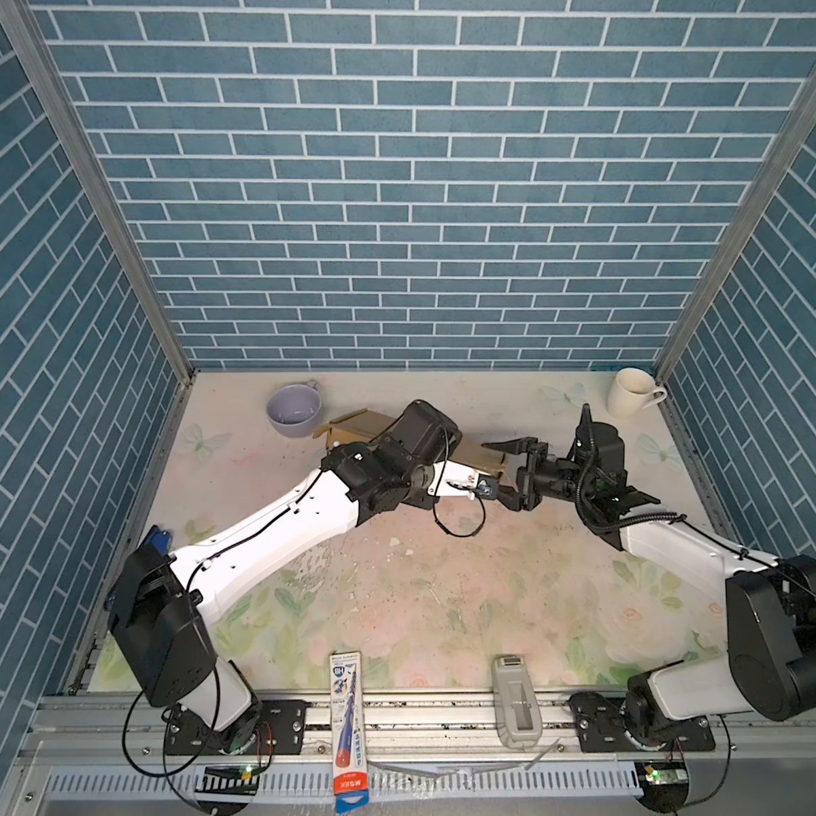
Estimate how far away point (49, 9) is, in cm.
72.7
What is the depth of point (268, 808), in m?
0.694
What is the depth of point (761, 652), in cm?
44.0
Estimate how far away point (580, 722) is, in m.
0.750
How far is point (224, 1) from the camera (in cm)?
72.1
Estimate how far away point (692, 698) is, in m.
0.582
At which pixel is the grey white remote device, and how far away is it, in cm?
(518, 720), 71.9 cm
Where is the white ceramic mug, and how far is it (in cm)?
(632, 390), 109.2 cm
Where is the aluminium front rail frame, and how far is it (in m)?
(434, 753), 0.736 m
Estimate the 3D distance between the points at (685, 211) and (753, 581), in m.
0.777
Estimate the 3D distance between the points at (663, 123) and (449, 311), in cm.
51.6
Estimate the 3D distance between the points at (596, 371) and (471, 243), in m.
0.499
